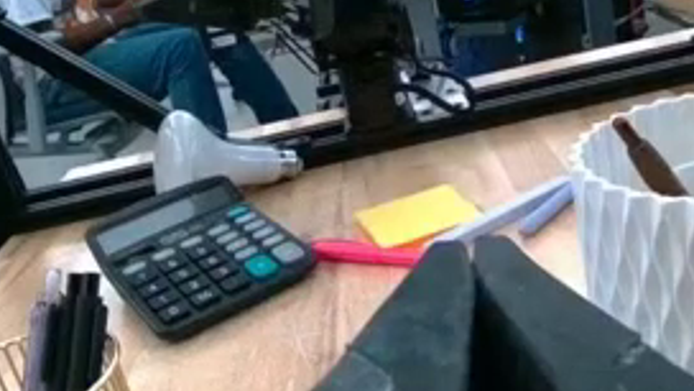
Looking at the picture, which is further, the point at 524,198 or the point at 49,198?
the point at 49,198

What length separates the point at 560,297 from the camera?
8.5 centimetres

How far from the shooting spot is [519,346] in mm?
78

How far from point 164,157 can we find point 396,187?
204 millimetres

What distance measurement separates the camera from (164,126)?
0.73 metres

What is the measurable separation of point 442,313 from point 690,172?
0.29 m

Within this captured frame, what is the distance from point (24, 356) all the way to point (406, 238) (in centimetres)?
29.1

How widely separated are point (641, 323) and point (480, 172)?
0.37 meters

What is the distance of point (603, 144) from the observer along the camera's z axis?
0.33 metres

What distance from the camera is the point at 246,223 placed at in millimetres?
604

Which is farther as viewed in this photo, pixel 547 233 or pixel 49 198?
pixel 49 198

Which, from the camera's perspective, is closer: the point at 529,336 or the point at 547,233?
the point at 529,336

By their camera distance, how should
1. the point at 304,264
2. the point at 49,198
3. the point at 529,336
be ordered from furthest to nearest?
the point at 49,198
the point at 304,264
the point at 529,336

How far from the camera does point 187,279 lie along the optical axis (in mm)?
553

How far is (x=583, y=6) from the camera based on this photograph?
308.9cm

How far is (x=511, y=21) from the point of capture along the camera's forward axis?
263.4cm

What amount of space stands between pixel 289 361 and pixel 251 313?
0.07 metres

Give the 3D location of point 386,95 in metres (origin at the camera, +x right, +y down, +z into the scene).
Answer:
(0.037, -0.091, 0.752)

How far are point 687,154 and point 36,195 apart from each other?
63.2 centimetres

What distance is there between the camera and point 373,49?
2.411 ft

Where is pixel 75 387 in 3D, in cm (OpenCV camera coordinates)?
(-10.0, 7.1, 31.8)

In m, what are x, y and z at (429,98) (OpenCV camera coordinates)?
(0.077, -0.090, 0.759)

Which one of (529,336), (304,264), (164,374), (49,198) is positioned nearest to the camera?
(529,336)
